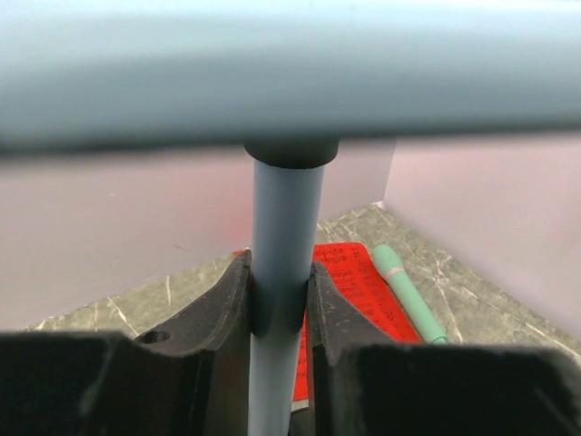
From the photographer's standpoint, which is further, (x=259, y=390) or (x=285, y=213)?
(x=259, y=390)

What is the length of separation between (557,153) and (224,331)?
0.666 meters

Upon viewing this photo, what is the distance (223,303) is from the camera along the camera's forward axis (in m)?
0.098

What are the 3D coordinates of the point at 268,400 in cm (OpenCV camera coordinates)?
(-0.9, 7.2, 15.3)

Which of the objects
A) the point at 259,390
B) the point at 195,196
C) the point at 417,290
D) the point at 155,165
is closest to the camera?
the point at 259,390

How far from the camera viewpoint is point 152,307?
0.586 m

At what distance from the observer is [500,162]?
65.9 centimetres

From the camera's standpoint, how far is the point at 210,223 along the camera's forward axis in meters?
0.642

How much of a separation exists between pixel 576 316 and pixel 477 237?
20.1 cm

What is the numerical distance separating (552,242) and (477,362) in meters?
0.722

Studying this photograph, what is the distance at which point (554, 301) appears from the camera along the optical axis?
2.113 ft

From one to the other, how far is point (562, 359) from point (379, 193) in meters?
0.873

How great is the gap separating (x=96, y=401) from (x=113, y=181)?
0.520 m

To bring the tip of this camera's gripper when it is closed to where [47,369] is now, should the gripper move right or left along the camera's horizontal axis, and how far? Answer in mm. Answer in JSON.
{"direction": "left", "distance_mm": 19}

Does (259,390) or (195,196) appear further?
(195,196)

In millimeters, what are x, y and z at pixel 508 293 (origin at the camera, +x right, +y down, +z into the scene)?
(393, 136, 688)

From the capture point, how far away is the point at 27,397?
0.105 ft

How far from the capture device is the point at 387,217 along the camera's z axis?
2.769 feet

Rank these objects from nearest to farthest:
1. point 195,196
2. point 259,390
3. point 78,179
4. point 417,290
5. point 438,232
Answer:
1. point 259,390
2. point 78,179
3. point 195,196
4. point 417,290
5. point 438,232

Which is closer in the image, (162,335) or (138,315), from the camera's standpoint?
(162,335)

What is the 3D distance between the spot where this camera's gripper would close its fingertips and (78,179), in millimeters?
427

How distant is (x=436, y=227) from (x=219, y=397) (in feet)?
2.599

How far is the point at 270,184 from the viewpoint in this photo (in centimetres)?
10.6

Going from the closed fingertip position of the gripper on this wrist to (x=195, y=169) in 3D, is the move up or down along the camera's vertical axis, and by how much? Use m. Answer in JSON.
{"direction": "up", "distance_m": 0.089}

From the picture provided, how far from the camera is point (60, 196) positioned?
48.2 cm

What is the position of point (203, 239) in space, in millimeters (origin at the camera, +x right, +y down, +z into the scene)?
(-143, 35, 652)

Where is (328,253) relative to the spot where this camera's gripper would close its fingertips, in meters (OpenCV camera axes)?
(0.073, 0.049, 0.587)
